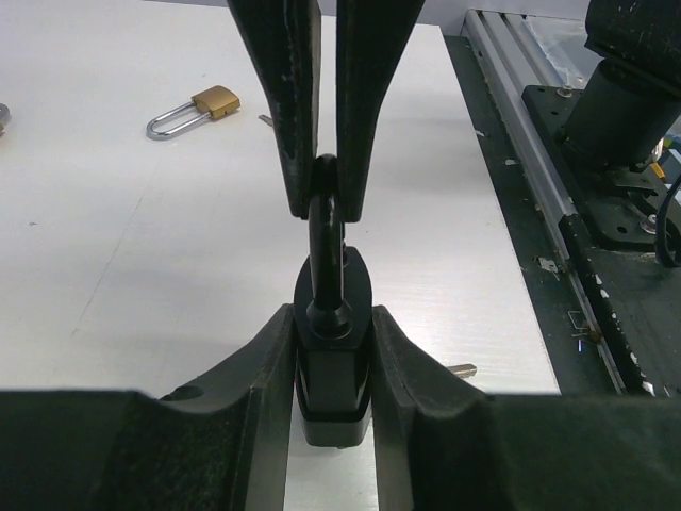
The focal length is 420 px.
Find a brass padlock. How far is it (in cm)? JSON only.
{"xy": [216, 101], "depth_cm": 32.4}
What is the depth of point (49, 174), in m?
0.27
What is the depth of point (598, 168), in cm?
29.6
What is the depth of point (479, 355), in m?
0.21
